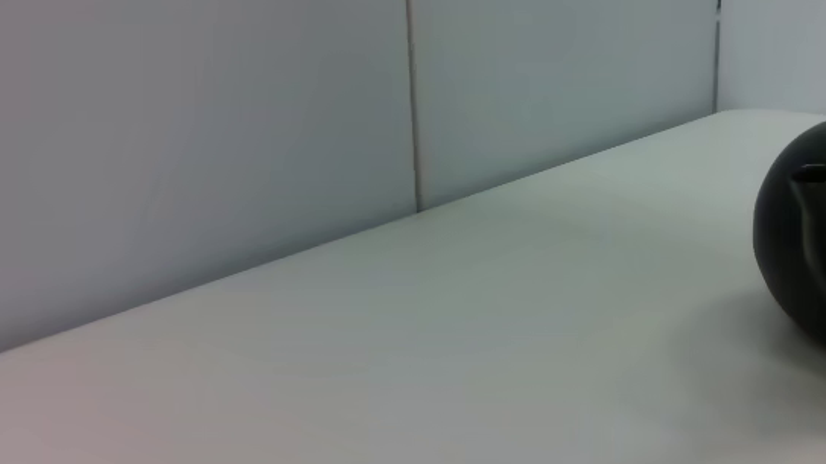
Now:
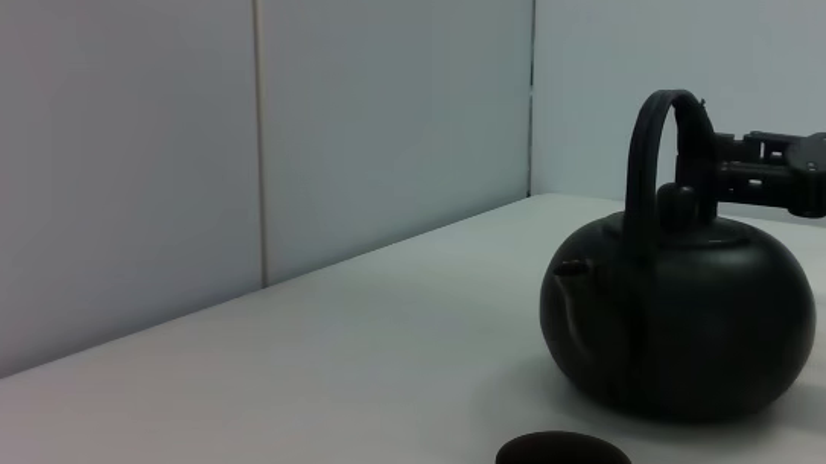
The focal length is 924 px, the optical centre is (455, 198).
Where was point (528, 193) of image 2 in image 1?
[714, 109]
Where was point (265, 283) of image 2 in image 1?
[420, 207]
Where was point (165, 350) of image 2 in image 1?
[310, 278]
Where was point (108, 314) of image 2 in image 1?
[251, 238]
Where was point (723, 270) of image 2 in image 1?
out of view
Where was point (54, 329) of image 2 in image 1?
[193, 254]
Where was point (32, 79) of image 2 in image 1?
out of view
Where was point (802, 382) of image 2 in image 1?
out of view
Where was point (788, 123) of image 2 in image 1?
out of view
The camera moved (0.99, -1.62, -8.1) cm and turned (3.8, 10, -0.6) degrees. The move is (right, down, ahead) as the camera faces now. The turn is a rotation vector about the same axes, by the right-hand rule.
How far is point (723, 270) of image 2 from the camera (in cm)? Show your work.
Match in image 1: out of view, so can't triangulate
Estimated depth ≈ 41.3 cm
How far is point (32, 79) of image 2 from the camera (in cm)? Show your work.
Match in image 1: out of view, so can't triangulate
Estimated depth ≈ 48.2 cm
